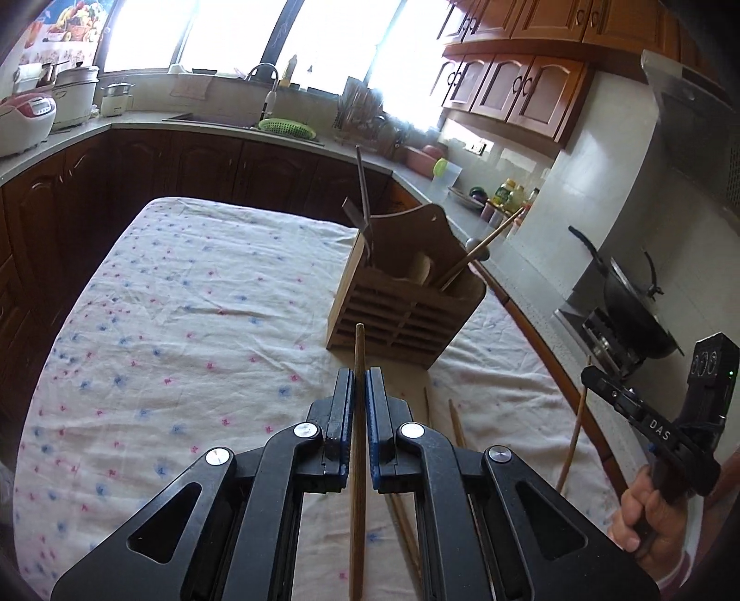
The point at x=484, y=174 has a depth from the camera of 1.409 metres.
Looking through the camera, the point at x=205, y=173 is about 1.059 metres away.
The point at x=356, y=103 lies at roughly 1.294 metres from the camera.
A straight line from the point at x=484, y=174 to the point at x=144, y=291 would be 1.677 metres long.
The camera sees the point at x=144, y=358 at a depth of 0.219 metres.
